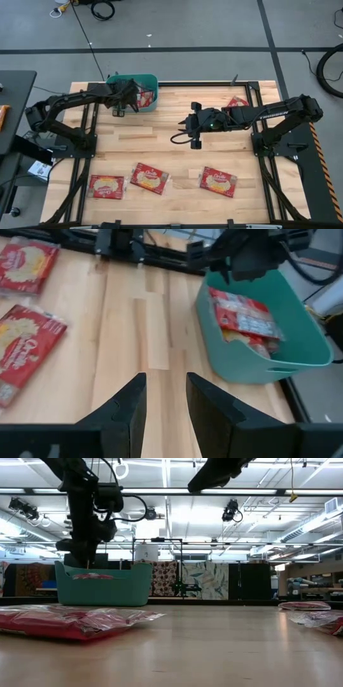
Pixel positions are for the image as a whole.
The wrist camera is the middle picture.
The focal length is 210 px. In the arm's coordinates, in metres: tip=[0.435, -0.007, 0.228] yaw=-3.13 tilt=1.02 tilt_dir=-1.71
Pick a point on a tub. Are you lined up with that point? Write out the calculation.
Tub: at (252, 366)
Spot straight below the gripper: (115, 453)
Error right in the image ≈ 0.199 m
Error up in the image ≈ 0.122 m
Image right, in the arm's axes = (cos(yaw), sin(yaw)) = (cos(-3.13), sin(-3.13)) = (-1.000, -0.012)
Image up, in the arm's axes = (-sin(yaw), cos(yaw)) = (0.012, -1.000)
Move = error right × image right + error up × image up = 0.199 × (-1.000, -0.012) + 0.122 × (0.012, -1.000) = (-0.198, -0.124) m
New position = tip + move = (0.435, -0.007) + (-0.198, -0.124) = (0.237, -0.131) m
Distance to move = √((-0.198)² + (-0.124)²) = 0.234 m
Lined up (within 0.02 m)? 0.234 ≥ 0.02, so no
